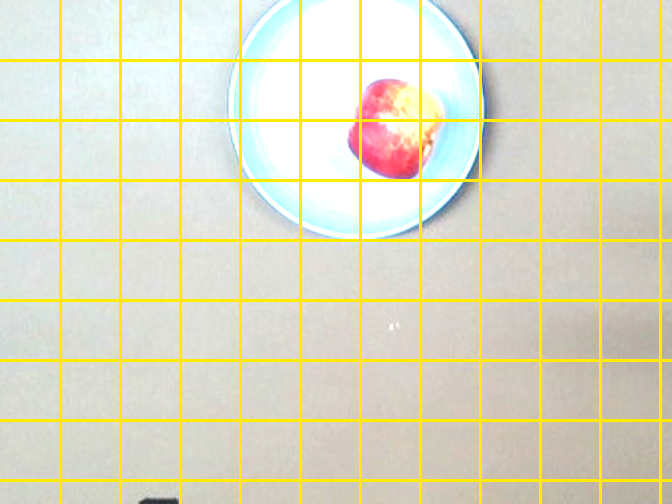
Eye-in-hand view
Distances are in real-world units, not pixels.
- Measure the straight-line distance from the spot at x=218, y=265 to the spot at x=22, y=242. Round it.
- 0.17 meters
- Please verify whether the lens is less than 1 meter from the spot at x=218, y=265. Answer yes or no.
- yes
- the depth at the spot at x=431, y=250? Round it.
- 0.63 meters
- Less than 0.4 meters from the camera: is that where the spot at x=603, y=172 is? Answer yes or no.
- no
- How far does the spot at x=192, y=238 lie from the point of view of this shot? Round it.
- 0.67 meters
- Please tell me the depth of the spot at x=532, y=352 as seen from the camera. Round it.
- 0.63 meters
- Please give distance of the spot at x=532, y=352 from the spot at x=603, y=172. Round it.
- 0.16 meters
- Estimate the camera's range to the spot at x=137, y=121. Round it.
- 0.66 meters
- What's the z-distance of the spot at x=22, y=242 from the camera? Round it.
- 0.70 meters
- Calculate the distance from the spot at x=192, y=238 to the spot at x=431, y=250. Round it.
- 0.20 meters
